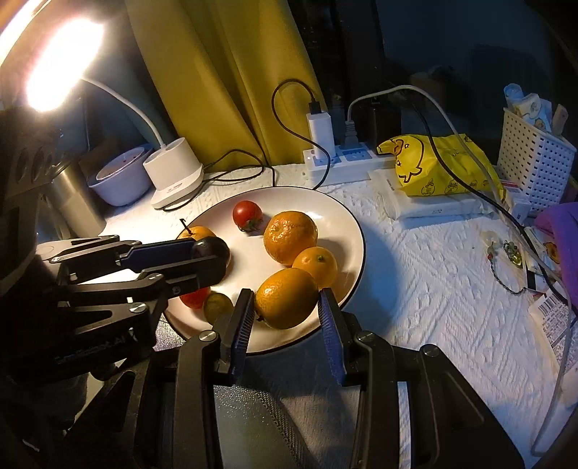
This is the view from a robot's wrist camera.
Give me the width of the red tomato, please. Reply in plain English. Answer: The red tomato measures 3.1cm across.
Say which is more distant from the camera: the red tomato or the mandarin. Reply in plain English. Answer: Given the red tomato and the mandarin, the farther one from the lens is the red tomato.
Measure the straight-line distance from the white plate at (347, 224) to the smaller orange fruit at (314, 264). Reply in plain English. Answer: Going straight from the white plate to the smaller orange fruit covers 6.1cm.
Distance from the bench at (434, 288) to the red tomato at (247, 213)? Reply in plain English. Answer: The segment joining the red tomato and the bench has a length of 18.2cm.
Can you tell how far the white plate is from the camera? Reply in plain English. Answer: Along the camera's viewing axis, the white plate is 18.4cm out.
